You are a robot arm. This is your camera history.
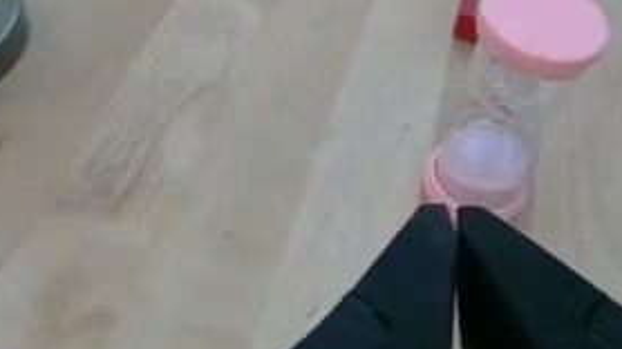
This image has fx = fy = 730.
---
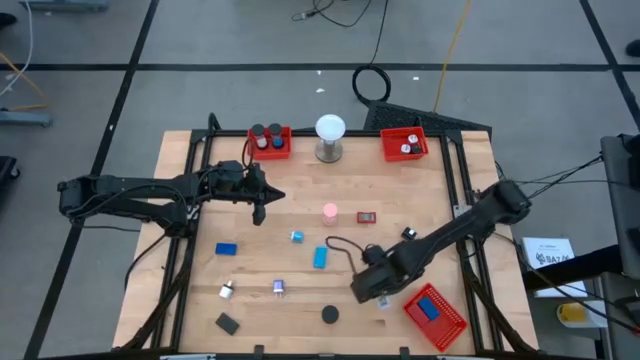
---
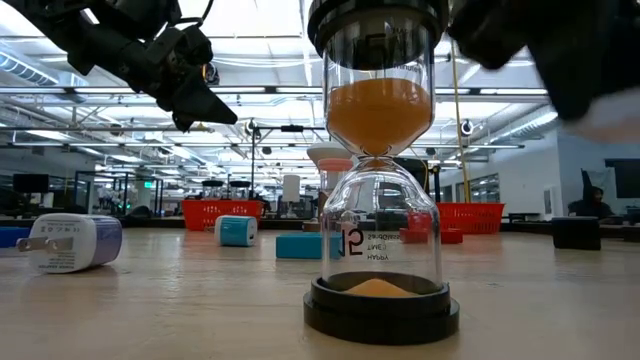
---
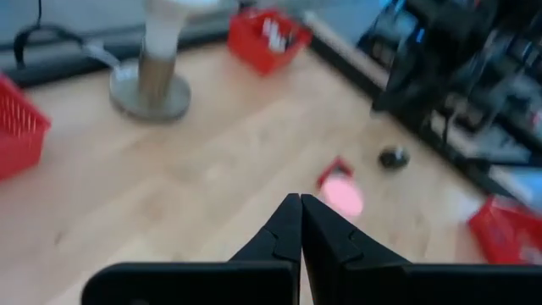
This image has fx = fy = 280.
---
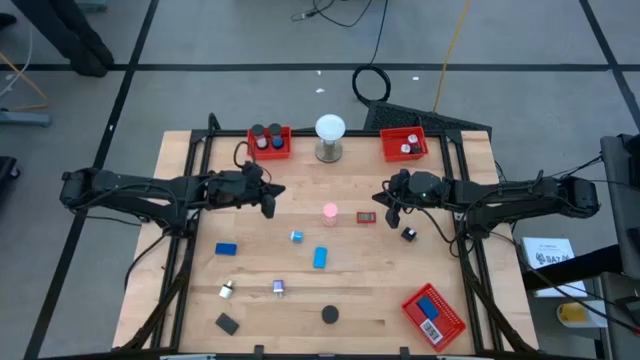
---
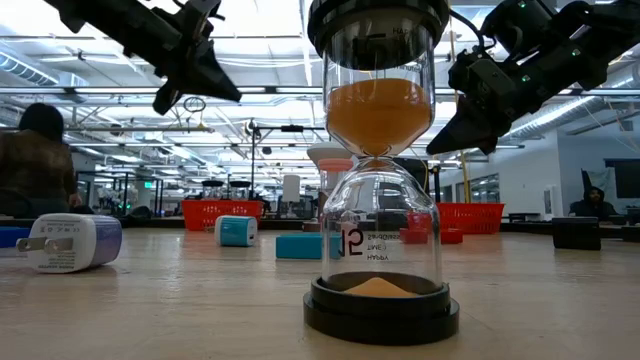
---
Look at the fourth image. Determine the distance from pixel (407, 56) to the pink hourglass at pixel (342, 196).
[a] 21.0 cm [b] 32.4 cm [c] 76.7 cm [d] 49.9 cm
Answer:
[a] 21.0 cm
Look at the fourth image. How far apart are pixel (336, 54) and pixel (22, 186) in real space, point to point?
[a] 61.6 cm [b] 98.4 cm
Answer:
[a] 61.6 cm
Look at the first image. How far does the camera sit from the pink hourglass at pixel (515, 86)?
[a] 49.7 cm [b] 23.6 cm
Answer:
[b] 23.6 cm
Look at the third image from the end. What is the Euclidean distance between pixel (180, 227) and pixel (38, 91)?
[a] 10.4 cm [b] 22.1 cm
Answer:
[b] 22.1 cm
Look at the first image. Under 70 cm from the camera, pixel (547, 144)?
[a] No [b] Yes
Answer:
[b] Yes
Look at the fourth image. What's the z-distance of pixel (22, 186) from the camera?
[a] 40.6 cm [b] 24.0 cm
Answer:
[b] 24.0 cm
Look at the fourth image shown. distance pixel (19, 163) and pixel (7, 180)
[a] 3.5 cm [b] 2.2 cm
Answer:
[b] 2.2 cm
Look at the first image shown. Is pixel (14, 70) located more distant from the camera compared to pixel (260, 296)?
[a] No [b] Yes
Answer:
[b] Yes
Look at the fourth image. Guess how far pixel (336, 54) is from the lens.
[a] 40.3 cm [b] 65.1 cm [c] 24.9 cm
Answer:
[b] 65.1 cm
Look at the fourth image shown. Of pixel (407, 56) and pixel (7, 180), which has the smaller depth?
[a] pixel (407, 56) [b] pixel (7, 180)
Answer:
[b] pixel (7, 180)
